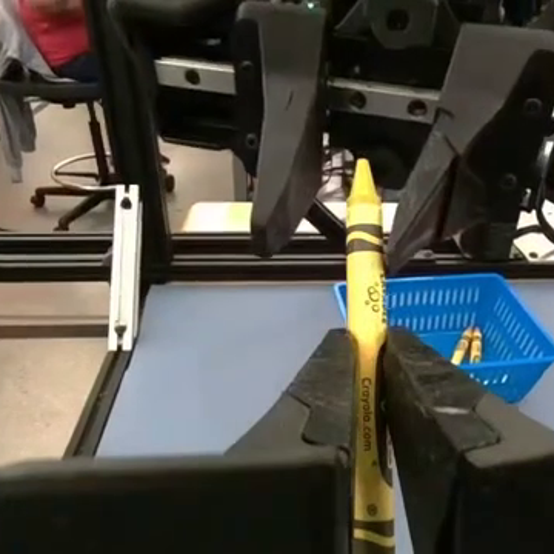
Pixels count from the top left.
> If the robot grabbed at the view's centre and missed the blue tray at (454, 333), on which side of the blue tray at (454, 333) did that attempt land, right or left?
left
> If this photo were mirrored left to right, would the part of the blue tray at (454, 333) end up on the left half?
yes
